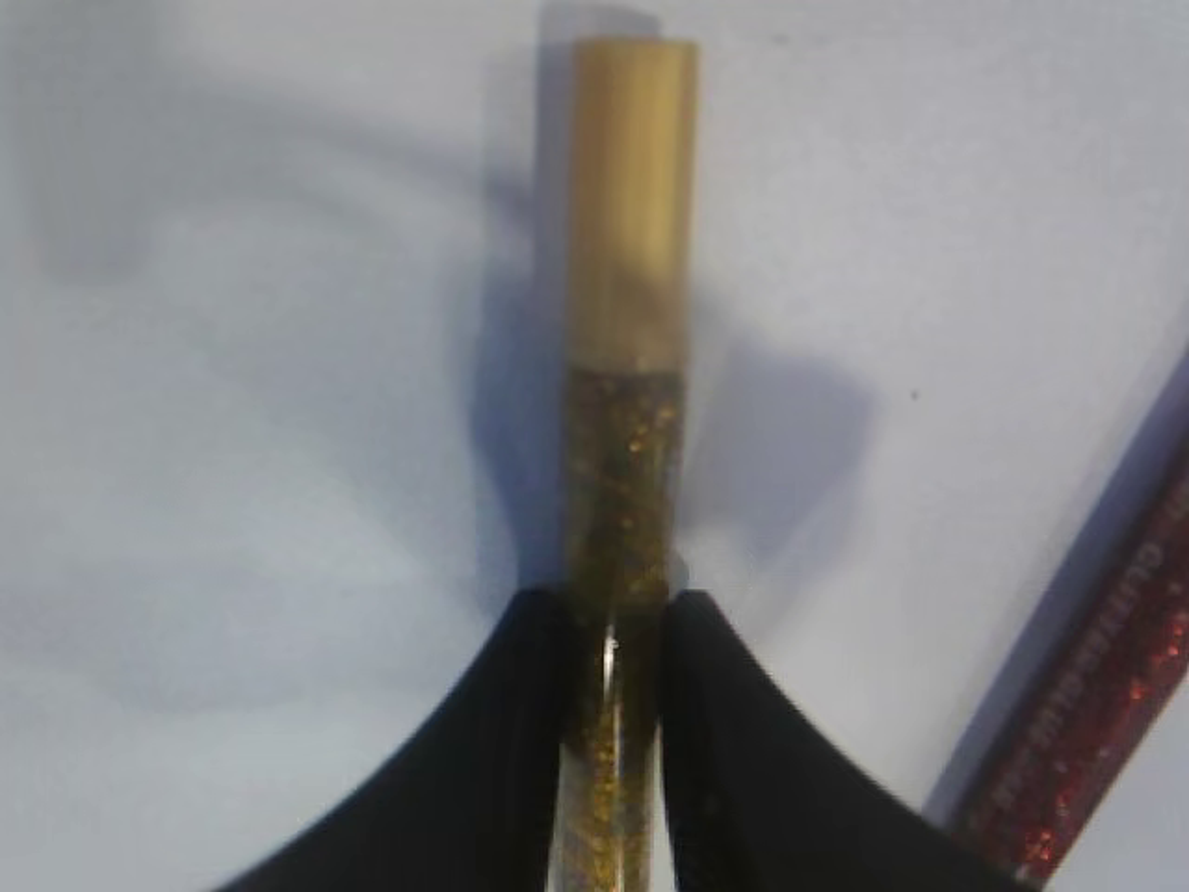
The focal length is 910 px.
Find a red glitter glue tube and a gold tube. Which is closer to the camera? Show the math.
Red glitter glue tube: at (1095, 707), depth ~ 12.6 cm
Gold tube: at (632, 279), depth ~ 9.9 cm
Comparison: 9.9 < 12.6
Closer: gold tube
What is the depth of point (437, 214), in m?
0.099
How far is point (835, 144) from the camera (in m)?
0.100
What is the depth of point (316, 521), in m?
0.113
